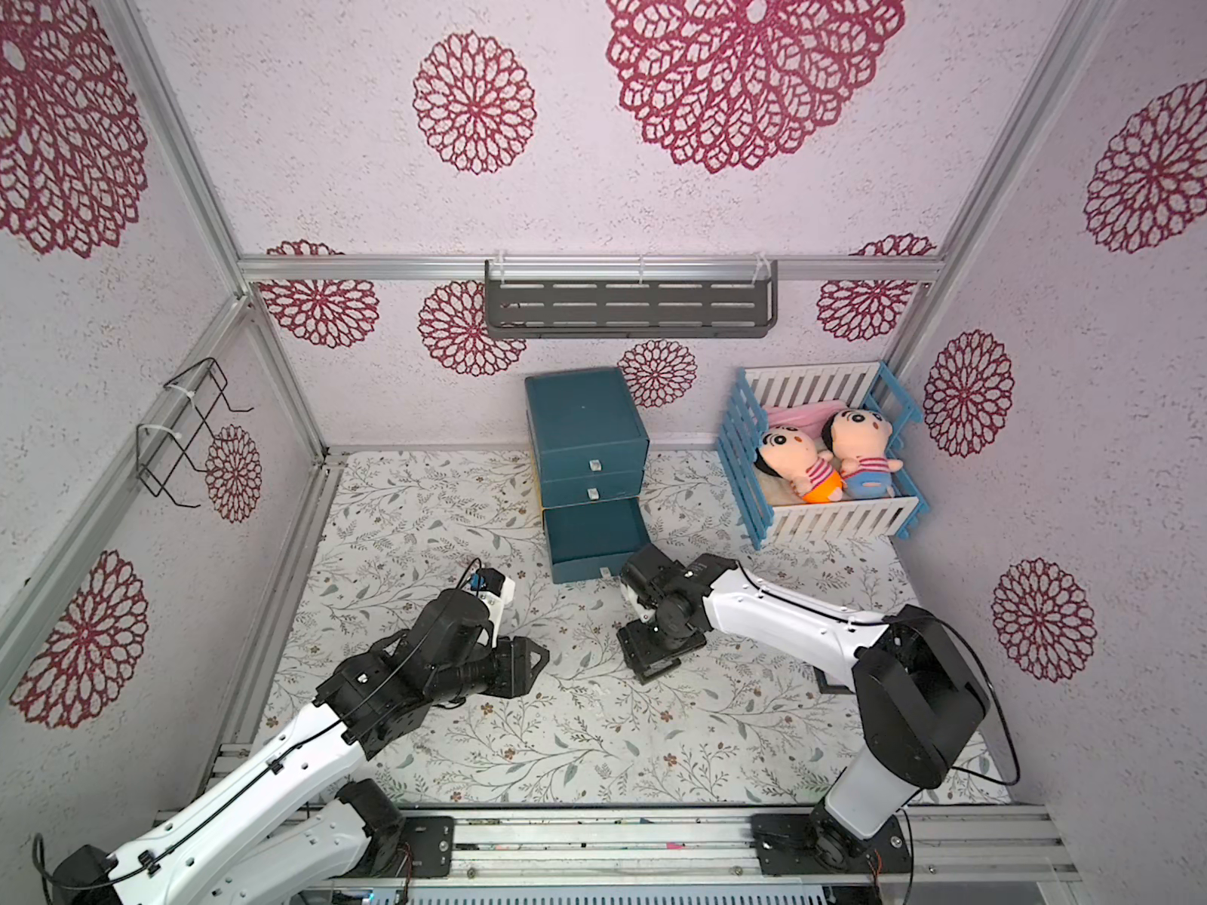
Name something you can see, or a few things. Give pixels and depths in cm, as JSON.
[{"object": "plush doll orange shorts", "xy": [814, 473], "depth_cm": 104.3}, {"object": "plush doll blue shorts", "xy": [857, 438], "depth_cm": 104.2}, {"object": "aluminium base rail", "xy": [997, 843], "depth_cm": 77.3}, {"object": "pink crib blanket", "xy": [812, 416], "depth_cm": 114.8}, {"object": "blue white toy crib", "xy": [809, 452], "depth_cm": 104.5}]
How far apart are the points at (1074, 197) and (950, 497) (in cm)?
46.8
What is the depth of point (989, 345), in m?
0.887
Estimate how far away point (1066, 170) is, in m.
0.748
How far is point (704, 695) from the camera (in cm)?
89.3
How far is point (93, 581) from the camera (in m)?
0.681
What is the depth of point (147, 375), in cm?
76.8
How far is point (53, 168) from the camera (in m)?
0.620
